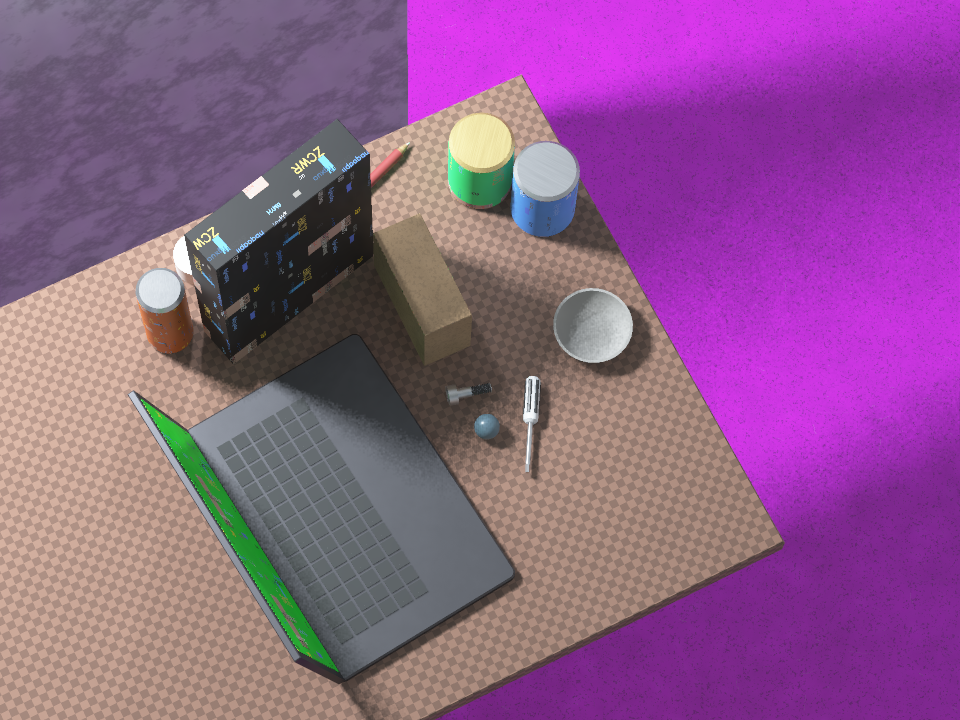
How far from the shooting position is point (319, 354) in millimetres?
3049

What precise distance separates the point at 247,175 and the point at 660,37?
69.6 centimetres

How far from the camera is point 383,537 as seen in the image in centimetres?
297.7

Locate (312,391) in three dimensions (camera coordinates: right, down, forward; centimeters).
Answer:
(-18.7, 3.5, 303.4)

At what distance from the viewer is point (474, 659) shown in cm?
294.5

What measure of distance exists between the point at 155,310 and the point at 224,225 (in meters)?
0.175

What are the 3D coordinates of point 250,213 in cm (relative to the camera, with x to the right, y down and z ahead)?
(-23.7, -15.2, 281.4)

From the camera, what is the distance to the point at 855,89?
13.551 ft

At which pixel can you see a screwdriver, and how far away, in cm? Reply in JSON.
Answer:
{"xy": [531, 412], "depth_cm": 302.6}

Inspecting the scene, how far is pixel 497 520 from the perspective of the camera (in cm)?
300.0

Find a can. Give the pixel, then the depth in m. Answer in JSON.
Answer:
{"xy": [544, 188], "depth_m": 3.018}

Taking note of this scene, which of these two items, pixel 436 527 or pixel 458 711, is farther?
pixel 458 711

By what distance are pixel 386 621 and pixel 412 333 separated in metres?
0.328

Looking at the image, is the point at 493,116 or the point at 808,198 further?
the point at 808,198

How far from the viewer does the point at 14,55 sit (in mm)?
3275

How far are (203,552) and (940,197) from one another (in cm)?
154.3

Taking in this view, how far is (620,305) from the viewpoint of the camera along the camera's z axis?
306.9 cm

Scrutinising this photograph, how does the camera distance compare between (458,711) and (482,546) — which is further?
(458,711)

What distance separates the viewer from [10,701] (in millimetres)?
2919
